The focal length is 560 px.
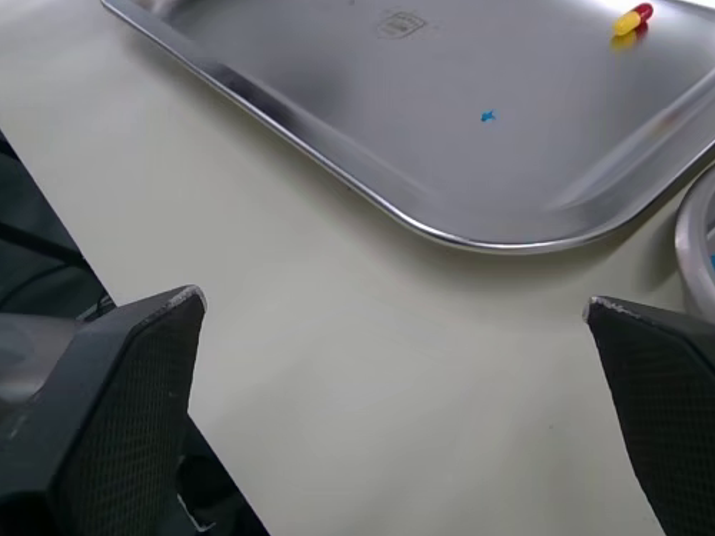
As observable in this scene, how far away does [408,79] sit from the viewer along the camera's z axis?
243 mm

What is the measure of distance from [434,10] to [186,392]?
0.806ft

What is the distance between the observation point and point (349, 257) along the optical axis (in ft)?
0.621

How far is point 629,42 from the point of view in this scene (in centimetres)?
23.6

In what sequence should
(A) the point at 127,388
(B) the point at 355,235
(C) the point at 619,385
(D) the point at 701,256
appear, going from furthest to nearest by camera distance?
1. (B) the point at 355,235
2. (D) the point at 701,256
3. (C) the point at 619,385
4. (A) the point at 127,388

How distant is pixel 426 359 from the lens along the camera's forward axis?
16.0 centimetres

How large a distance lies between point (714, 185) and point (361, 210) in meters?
0.108

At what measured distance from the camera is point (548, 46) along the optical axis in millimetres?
243

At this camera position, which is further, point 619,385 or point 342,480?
point 342,480

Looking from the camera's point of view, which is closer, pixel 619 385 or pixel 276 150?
pixel 619 385

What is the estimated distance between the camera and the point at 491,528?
12.7 centimetres

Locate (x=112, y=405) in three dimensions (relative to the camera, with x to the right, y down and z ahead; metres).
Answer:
(-0.028, 0.016, 0.064)

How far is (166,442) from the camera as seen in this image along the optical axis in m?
0.080

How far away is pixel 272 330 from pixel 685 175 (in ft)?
0.425

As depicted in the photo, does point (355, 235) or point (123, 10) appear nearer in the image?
point (355, 235)

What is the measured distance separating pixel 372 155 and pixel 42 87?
19.8 centimetres

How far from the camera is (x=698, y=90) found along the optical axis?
211 mm

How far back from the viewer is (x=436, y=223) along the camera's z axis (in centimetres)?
15.7

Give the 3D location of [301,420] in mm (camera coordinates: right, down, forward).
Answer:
(-16, 43, 155)

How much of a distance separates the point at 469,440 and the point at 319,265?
0.256ft

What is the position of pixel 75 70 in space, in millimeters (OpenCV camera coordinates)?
(-154, -107, 300)

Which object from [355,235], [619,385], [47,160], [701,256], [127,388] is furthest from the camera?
[47,160]

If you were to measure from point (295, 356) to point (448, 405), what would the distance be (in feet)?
0.159
